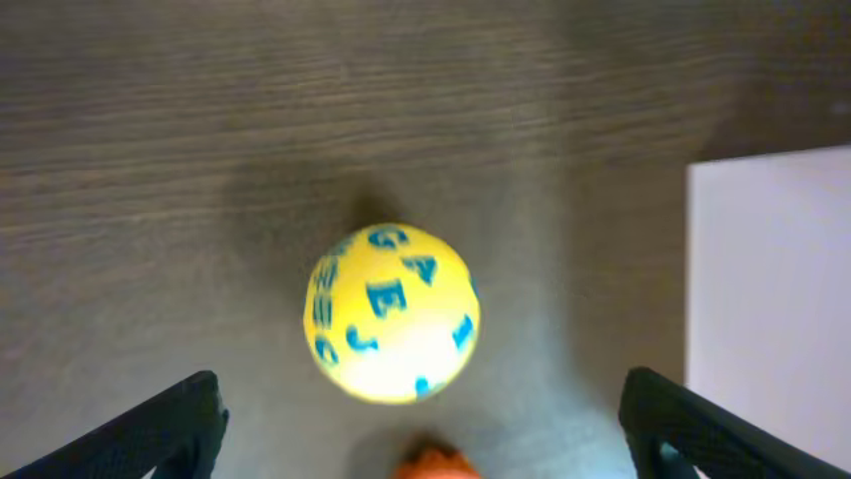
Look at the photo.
How wide is the lettered yellow ball at (391, 306) from the gripper's point of view in millimeters? Roughly is fine.
61 mm
How far from the camera would you say the lettered yellow ball at (391, 306) is in millimeters? Roughly is fine.
137 mm
